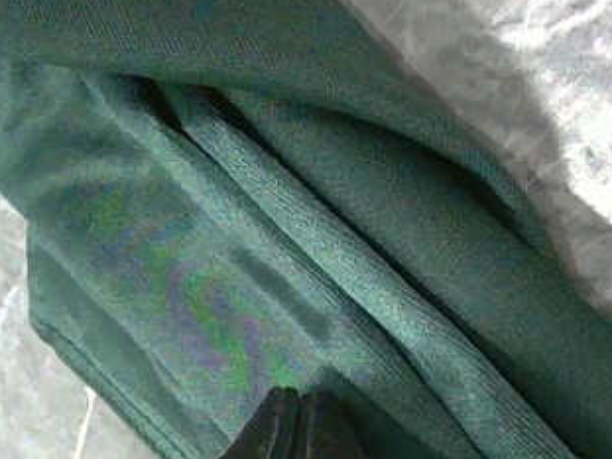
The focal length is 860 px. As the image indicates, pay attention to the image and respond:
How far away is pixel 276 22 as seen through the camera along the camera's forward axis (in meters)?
0.133

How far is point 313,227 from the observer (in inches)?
5.30

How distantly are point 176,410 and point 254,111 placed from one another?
78 mm

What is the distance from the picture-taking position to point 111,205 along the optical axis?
0.172 meters

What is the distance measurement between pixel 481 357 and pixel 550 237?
0.065 feet

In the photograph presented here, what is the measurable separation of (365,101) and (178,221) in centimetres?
5.1

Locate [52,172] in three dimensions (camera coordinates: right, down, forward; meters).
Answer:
(-0.052, -0.011, 0.179)

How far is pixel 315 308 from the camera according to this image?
0.141 metres

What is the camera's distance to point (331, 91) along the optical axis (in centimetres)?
12.8

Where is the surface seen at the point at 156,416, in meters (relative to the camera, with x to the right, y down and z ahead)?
(-0.034, 0.043, 0.194)

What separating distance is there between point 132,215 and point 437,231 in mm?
70

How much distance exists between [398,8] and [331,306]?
0.154 ft

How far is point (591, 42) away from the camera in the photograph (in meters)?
0.112

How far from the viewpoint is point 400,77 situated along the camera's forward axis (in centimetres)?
12.8

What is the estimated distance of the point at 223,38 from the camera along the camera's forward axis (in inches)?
5.31

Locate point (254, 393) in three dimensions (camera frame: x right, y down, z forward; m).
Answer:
(-0.010, 0.031, 0.162)

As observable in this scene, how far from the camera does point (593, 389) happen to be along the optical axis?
0.114 m
